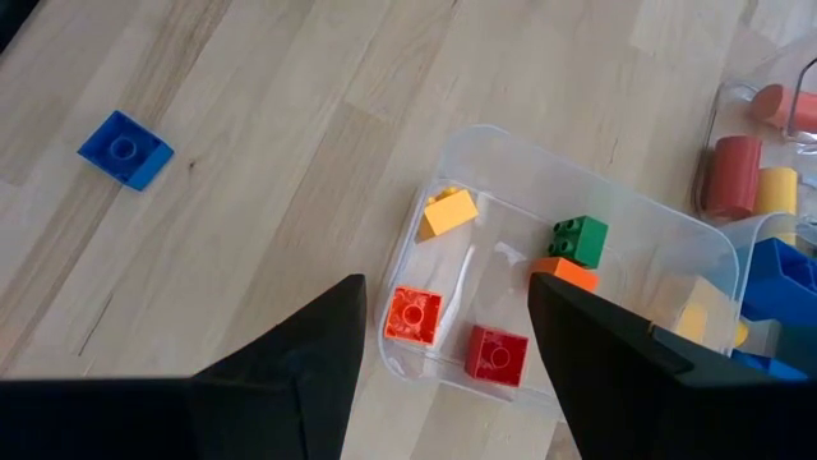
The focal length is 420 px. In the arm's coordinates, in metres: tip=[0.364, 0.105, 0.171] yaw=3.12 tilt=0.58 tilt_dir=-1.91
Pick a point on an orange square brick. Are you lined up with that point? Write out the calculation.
Orange square brick: at (412, 320)
Going straight down, the gripper lands at: (369, 305)
Offset right in the image ~ 0.025 m
Offset up in the image ~ -0.009 m
Image right, in the arm's axes = (cos(yaw), sin(yaw)) = (cos(3.12), sin(3.12)) = (-1.000, 0.022)
Image up, in the arm's axes = (-sin(yaw), cos(yaw)) = (-0.022, -1.000)
Move = offset right * image right + offset up * image up = 0.025 * (-1.000, 0.022) + (-0.009) * (-0.022, -1.000) = (-0.025, 0.010) m
New position = tip + move = (0.364, 0.105) + (-0.025, 0.010) = (0.339, 0.115) m
Distance to move = sqrt((-0.025)**2 + 0.010**2) = 0.027 m
Lined up (within 0.02 m)? 0.027 >= 0.02, so no
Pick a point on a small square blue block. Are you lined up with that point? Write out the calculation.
Small square blue block: at (123, 147)
Going straight down, the gripper lands at: (369, 305)
Offset right in the image ~ -0.147 m
Offset up in the image ~ 0.087 m
Image right, in the arm's axes = (cos(yaw), sin(yaw)) = (cos(3.12), sin(3.12)) = (-1.000, 0.022)
Image up, in the arm's axes = (-sin(yaw), cos(yaw)) = (-0.022, -1.000)
Move = offset right * image right + offset up * image up = -0.147 * (-1.000, 0.022) + 0.087 * (-0.022, -1.000) = (0.145, -0.090) m
New position = tip + move = (0.364, 0.105) + (0.145, -0.090) = (0.509, 0.015) m
Distance to move = sqrt(0.145**2 + (-0.090)**2) = 0.171 m
Lined up (within 0.02 m)? 0.171 >= 0.02, so no
